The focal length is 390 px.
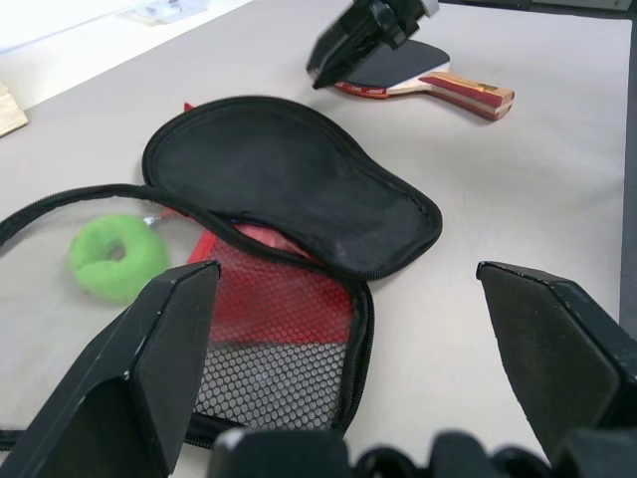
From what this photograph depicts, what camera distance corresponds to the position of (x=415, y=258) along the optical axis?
25.7cm

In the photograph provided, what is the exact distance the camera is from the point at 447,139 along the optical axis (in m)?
0.37

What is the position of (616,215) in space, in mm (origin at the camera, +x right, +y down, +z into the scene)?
(223, -20, 286)

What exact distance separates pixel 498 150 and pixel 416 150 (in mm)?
72

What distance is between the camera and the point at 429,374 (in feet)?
0.67

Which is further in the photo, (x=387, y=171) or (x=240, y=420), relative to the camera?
(x=387, y=171)

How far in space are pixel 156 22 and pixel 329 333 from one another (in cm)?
65.5

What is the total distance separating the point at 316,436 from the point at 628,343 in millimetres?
52

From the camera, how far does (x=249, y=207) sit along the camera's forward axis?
0.28 m

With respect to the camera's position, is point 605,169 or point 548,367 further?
point 605,169

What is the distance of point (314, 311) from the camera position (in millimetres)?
225

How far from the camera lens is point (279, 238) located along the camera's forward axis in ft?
0.85

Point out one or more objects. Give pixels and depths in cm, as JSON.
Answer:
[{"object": "table tennis paddle", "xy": [428, 74], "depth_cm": 42.5}]

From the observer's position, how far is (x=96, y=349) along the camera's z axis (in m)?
0.06

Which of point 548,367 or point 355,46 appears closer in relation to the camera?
point 548,367

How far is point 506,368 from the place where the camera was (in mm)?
90

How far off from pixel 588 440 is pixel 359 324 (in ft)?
0.55

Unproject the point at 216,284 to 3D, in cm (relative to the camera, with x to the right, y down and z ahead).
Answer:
(-2.6, 1.1, 10.2)
